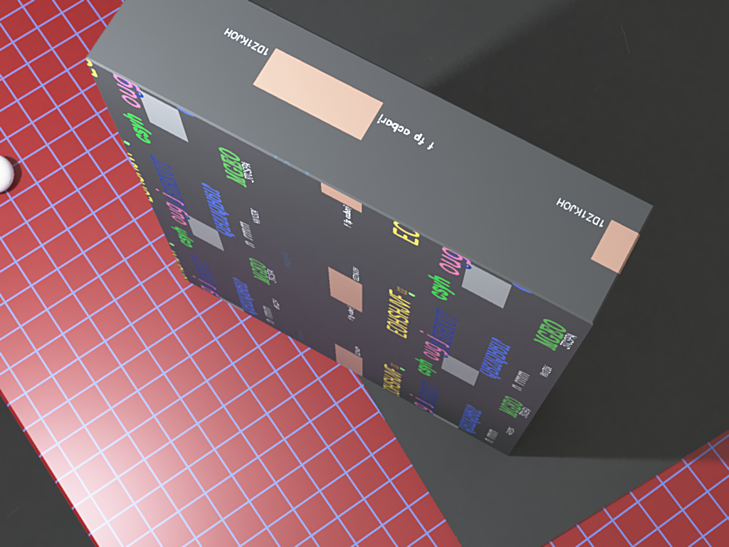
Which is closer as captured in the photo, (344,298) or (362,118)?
(362,118)

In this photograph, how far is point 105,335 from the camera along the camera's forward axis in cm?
78.1

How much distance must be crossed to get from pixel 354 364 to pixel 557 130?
0.649 feet

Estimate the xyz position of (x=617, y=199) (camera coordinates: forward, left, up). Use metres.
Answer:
(0.489, -0.093, 0.027)

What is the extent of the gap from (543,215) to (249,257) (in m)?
0.208

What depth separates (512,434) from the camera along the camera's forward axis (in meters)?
0.702

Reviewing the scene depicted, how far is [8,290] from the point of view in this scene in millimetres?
789

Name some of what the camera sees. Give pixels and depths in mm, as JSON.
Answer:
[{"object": "box", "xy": [363, 209], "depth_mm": 494}]

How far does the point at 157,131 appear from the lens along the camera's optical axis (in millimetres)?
543

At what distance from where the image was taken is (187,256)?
726 mm

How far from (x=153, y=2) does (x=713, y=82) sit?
0.434 meters

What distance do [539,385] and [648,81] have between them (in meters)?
0.310

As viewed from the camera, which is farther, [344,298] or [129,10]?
[344,298]

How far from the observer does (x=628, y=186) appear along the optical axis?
2.645 feet

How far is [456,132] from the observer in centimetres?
49.7

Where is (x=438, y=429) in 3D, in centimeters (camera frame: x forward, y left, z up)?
(76.3, -4.3, -9.0)

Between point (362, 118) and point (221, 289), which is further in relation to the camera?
point (221, 289)

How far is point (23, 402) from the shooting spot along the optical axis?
769mm
